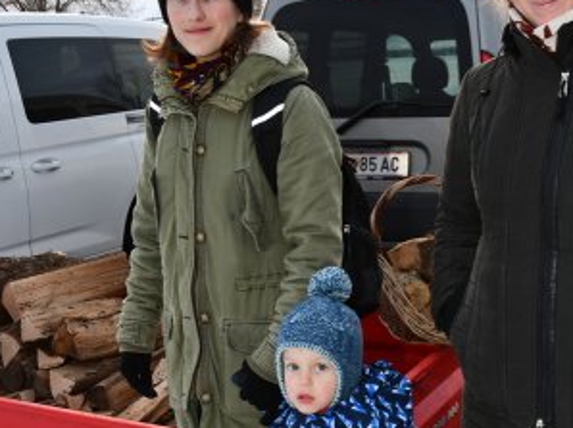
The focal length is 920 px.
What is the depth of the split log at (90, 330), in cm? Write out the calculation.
Opposite edges: (51, 336), (117, 336)
Physical size ≈ 29.9 cm
Size in pixels = 117 − 51 = 66 px
Distance = focal length × physical size / size in pixels = 920 × 29.9 / 66 = 416.8 cm
